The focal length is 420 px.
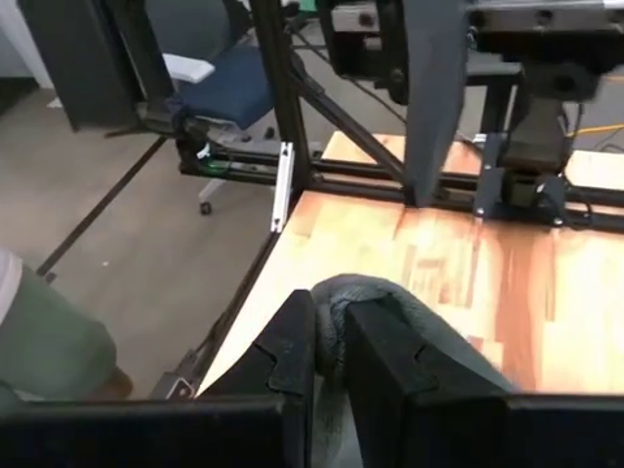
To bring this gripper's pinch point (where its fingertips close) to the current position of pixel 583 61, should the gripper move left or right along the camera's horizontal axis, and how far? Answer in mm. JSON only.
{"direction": "right", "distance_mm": 94}

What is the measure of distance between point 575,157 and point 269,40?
55.1 centimetres

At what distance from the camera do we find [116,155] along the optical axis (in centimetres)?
263.8

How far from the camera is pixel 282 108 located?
670 millimetres

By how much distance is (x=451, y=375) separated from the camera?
2.54 inches

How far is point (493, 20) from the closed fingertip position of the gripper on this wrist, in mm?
116

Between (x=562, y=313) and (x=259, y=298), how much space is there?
0.413 meters

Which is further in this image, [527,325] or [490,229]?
[490,229]

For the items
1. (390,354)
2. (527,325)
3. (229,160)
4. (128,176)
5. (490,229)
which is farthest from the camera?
(128,176)

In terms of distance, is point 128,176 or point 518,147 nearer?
point 518,147

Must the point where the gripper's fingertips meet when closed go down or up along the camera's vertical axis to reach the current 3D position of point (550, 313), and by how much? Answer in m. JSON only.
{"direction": "down", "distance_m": 0.085}

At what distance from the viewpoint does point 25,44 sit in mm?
3171

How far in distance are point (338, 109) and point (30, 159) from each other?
2.930m

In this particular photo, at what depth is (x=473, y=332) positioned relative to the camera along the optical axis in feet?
1.827

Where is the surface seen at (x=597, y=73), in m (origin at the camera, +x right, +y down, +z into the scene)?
(0.108, -0.061, 0.163)

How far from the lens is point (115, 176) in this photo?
2.476 m

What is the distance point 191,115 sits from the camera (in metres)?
0.795

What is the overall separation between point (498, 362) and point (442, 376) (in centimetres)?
52.5

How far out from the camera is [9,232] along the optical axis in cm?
226.8

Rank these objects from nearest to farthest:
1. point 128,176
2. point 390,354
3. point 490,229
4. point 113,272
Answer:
point 390,354
point 490,229
point 113,272
point 128,176

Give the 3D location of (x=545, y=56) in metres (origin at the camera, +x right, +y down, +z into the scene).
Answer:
(0.087, -0.066, 0.161)

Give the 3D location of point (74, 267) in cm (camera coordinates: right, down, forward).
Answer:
(-115.6, 16.2, 198.9)

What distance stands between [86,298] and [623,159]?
194.1cm

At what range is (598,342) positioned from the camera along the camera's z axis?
52.4cm

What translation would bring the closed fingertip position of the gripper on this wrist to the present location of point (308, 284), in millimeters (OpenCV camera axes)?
(-11, 58, 538)

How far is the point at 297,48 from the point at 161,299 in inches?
56.03

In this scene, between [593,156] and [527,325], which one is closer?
[527,325]
